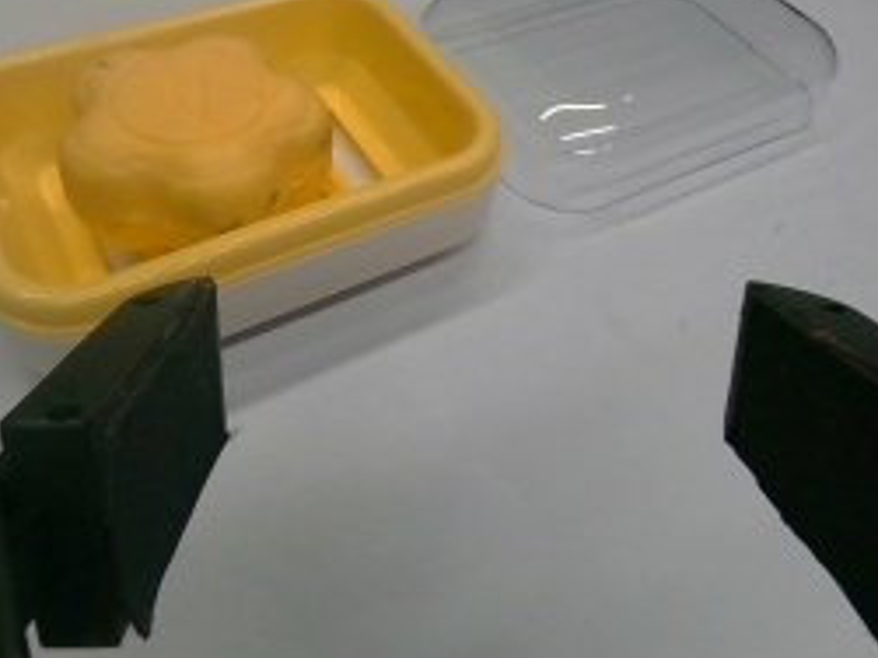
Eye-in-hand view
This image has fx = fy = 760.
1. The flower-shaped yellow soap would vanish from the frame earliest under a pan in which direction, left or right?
right
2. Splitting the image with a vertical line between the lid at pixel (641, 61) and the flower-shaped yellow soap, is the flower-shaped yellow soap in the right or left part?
left
